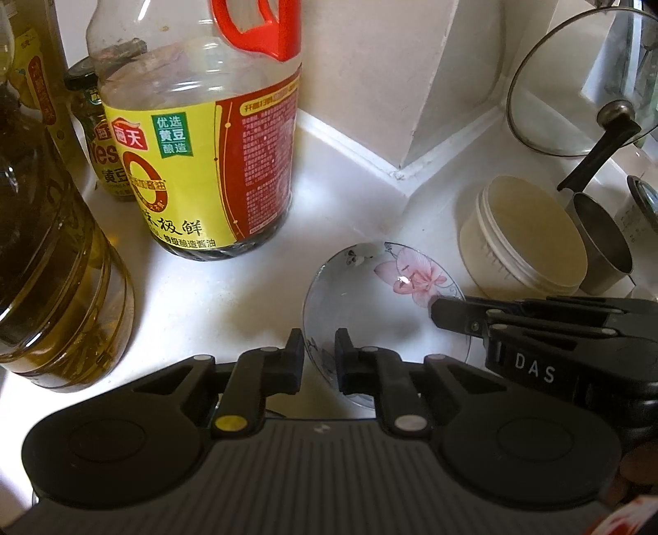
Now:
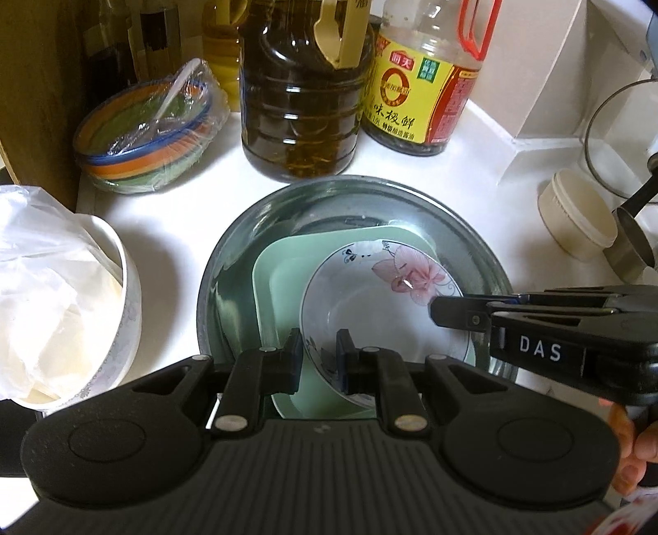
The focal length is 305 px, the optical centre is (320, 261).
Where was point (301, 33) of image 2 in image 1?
out of view
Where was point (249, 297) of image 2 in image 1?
out of view
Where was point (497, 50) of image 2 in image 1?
[337, 18]
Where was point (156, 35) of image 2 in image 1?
out of view
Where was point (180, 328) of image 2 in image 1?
out of view
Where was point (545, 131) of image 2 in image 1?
[449, 122]
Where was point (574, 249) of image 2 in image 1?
hidden
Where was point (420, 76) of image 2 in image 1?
[166, 153]
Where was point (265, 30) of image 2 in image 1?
out of view
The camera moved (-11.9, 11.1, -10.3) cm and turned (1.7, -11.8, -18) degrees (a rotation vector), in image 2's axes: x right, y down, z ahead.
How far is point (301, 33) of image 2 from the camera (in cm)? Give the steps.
In image 1: out of view, so can't triangulate
Depth by eye ≈ 16.3 cm
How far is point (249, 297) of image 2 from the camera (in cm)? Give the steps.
In image 1: out of view, so can't triangulate
Depth by eye ≈ 19.0 cm
